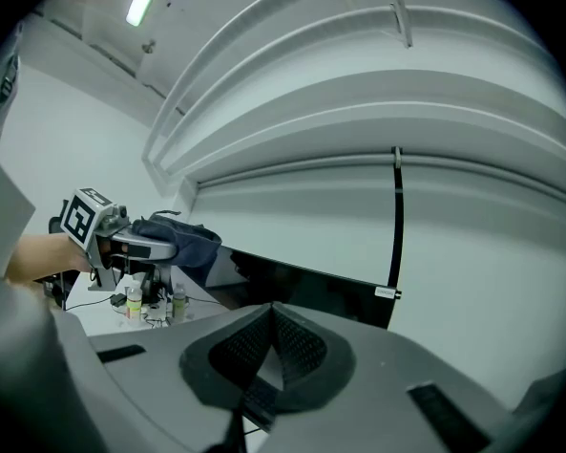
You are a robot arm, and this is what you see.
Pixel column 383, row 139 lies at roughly 0.49m from the camera.
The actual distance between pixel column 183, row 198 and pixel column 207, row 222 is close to 0.52m.
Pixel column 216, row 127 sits 0.91m from the camera.
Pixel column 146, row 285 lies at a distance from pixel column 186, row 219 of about 0.92m.
